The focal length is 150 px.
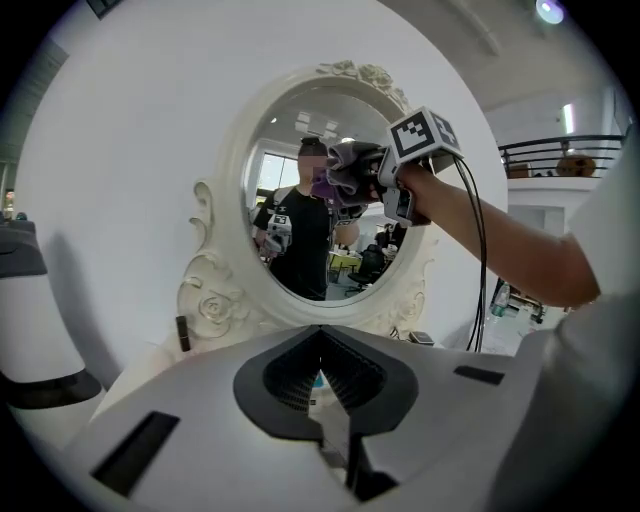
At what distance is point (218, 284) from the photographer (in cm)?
24.7

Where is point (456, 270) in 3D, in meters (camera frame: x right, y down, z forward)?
(0.523, 0.060, 0.460)

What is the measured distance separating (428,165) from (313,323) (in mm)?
366

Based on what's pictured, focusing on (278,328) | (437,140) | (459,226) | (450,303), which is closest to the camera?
(437,140)

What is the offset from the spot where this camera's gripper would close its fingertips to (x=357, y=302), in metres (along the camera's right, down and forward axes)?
(0.089, 0.069, 0.261)

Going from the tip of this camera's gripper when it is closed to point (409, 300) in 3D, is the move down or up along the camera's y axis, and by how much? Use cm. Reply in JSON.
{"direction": "down", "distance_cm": 8.3}

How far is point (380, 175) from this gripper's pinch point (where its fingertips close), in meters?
0.213

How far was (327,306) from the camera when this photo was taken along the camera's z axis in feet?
1.134

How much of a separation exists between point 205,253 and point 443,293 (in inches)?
28.10

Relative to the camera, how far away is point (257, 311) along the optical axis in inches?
11.08

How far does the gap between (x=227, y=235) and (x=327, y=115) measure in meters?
0.346

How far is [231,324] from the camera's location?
10.43 inches

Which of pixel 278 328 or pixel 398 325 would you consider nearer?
pixel 278 328

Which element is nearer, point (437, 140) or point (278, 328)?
point (437, 140)

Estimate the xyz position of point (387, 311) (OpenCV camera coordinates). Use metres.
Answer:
(0.191, 0.159, 0.389)

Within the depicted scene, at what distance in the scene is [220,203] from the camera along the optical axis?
0.223 meters

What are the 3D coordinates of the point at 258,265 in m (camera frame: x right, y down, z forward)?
(-0.114, 0.020, 0.270)

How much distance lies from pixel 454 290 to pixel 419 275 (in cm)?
28.3

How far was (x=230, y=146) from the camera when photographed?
0.684 feet

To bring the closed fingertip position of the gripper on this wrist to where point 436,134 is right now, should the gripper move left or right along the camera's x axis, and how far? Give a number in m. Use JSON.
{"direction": "right", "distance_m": 0.128}

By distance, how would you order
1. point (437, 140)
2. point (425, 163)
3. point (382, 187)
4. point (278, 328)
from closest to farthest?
point (437, 140) < point (425, 163) < point (382, 187) < point (278, 328)

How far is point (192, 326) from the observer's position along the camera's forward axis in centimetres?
23.5

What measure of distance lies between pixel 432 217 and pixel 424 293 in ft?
1.085

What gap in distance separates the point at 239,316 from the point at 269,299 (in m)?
0.076

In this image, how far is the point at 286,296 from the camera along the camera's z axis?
299 mm

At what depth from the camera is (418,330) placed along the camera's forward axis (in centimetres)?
44.7

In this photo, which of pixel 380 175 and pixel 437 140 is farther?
pixel 380 175
